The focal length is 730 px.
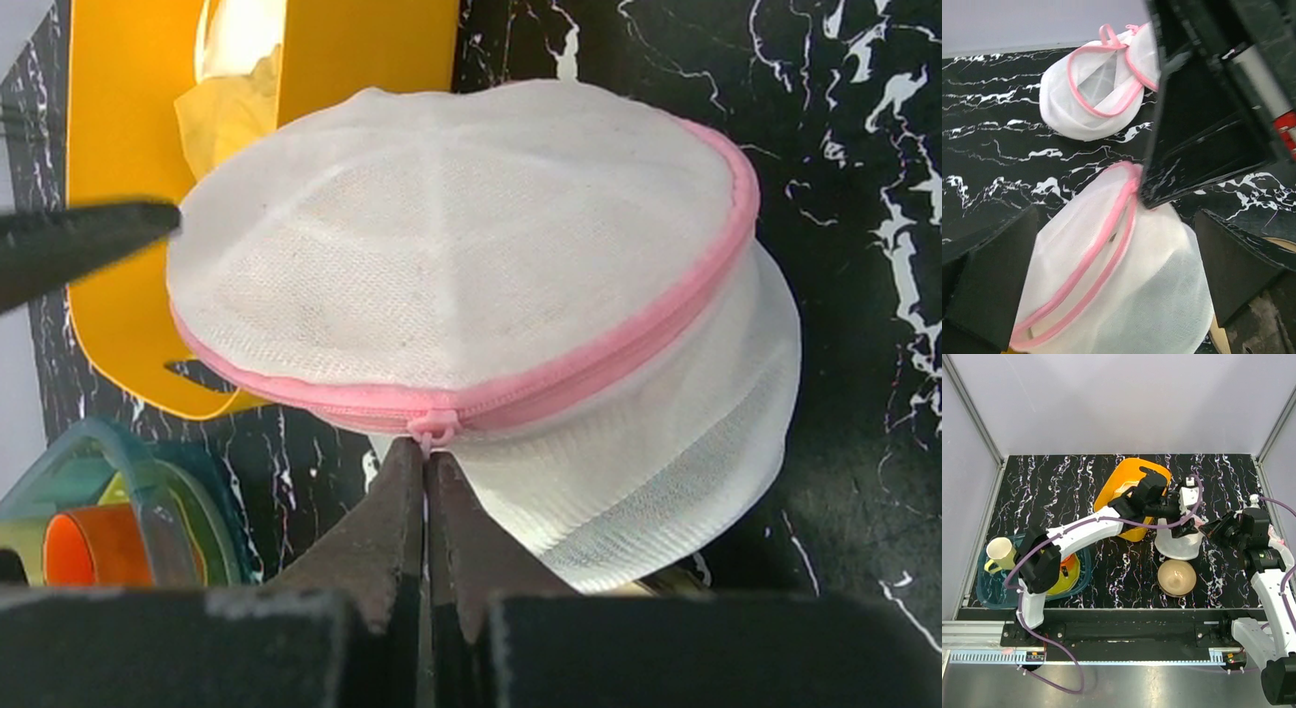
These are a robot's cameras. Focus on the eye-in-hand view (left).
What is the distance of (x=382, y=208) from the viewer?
0.567ft

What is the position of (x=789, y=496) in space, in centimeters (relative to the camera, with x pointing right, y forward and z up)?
(12.1, 28.3, -5.5)

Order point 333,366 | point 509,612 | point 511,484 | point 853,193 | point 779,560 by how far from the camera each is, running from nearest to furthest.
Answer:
point 509,612 → point 333,366 → point 511,484 → point 853,193 → point 779,560

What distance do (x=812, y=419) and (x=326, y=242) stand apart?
0.657ft

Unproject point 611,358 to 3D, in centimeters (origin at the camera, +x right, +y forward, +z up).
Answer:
(2.9, 15.3, -0.1)

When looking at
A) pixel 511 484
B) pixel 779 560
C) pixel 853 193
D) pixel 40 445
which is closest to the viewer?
pixel 511 484

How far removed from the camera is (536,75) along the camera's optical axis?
350 mm

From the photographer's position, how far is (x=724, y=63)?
0.293 metres

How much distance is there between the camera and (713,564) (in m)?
0.304

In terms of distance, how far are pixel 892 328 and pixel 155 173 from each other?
0.411 m

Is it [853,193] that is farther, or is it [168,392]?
[168,392]

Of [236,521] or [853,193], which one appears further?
[236,521]

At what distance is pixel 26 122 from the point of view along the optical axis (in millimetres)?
778

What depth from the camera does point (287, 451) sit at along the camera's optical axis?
49.1 centimetres

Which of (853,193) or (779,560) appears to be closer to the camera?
(853,193)

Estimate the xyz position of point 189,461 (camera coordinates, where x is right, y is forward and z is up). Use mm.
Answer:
(-211, 538, -81)

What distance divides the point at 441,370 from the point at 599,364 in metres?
0.032

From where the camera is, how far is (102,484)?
0.601 metres

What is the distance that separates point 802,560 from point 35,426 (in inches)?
32.03

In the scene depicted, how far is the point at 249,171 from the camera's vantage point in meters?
0.191

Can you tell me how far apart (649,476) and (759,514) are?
0.389 ft

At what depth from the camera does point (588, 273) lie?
159 millimetres

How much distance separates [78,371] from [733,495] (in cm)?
68.6
